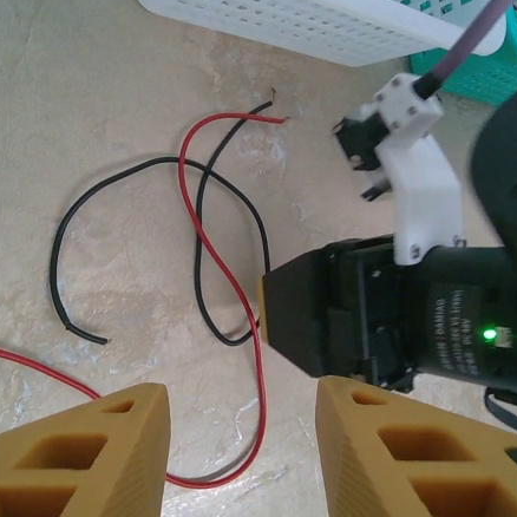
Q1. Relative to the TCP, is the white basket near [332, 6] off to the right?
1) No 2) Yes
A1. 2

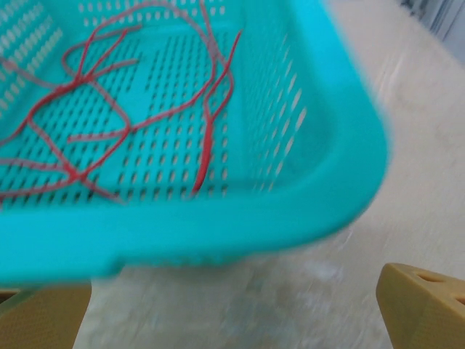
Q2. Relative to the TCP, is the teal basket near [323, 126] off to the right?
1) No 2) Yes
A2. 2

